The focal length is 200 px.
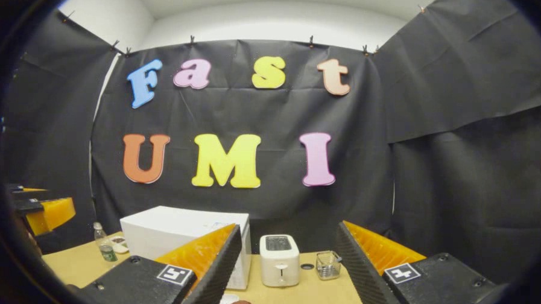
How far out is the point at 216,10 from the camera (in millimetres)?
1310

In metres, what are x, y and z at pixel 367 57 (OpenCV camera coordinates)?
(0.674, -0.763, 1.094)

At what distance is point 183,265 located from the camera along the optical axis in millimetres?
81

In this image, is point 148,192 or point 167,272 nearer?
point 167,272

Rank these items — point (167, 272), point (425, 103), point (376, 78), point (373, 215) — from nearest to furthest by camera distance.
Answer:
point (167, 272), point (425, 103), point (373, 215), point (376, 78)

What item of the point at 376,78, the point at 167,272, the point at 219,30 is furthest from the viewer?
the point at 219,30

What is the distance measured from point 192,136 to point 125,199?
61.5 cm

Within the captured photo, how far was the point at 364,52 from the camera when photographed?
1.109 metres

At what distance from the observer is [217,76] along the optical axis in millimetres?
1061

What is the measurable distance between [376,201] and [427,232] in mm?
370

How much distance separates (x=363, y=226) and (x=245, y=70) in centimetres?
123.0

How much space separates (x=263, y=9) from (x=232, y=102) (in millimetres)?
1174

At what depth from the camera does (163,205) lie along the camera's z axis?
0.916 meters

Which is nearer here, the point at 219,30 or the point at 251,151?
the point at 251,151

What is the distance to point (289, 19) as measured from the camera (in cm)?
126.0

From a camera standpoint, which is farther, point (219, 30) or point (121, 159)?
point (219, 30)

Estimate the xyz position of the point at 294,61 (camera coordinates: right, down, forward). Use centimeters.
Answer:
(14.1, -64.9, 109.7)

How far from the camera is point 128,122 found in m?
0.959

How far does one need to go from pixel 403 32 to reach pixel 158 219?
158.6 centimetres

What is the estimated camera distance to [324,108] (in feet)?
3.403

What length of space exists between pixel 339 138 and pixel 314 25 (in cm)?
110.7

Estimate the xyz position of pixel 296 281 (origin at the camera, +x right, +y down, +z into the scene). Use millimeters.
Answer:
(81, 504, 524)

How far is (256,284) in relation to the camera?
0.536 metres
